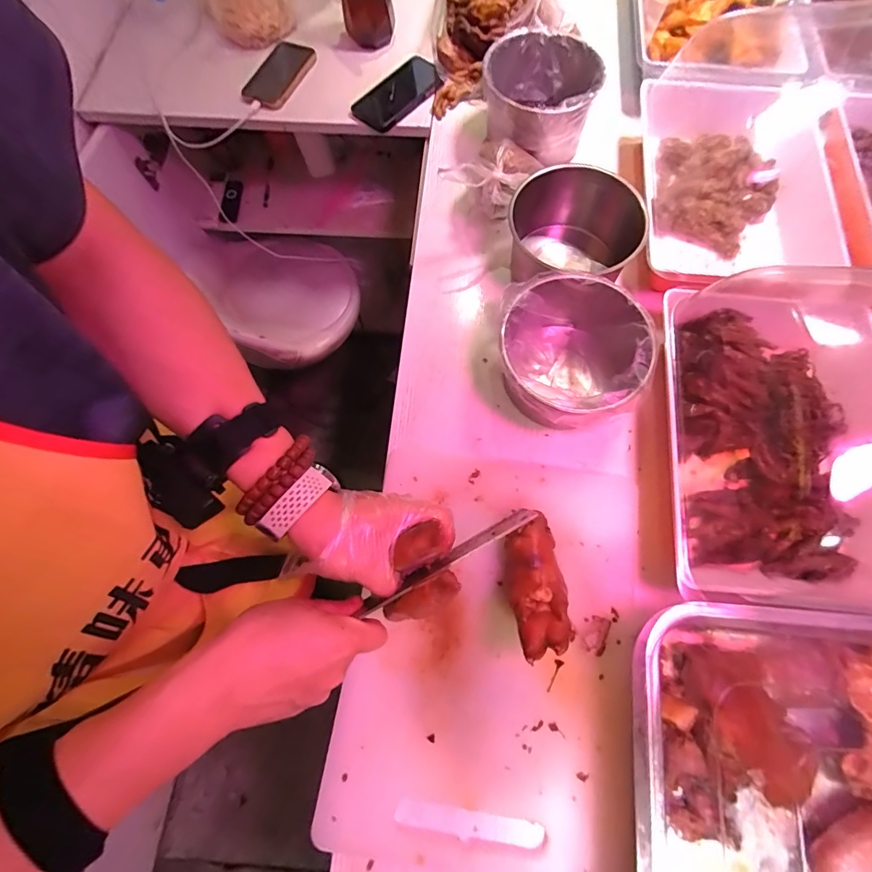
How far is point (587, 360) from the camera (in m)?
0.47
